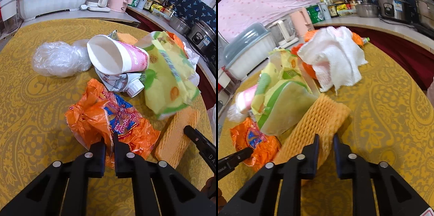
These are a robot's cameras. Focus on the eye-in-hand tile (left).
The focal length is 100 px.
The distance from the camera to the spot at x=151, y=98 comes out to 14.9 centimeters.
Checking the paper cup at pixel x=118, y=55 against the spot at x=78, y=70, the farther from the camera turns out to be the spot at x=78, y=70.
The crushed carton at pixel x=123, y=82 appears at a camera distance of 14.0 centimeters.
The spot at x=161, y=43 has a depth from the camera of 14.6 centimeters.
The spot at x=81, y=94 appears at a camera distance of 15.4 centimeters.
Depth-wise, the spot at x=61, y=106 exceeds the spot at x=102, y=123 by 5.0 centimeters.
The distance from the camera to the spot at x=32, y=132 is 11.6 centimeters.
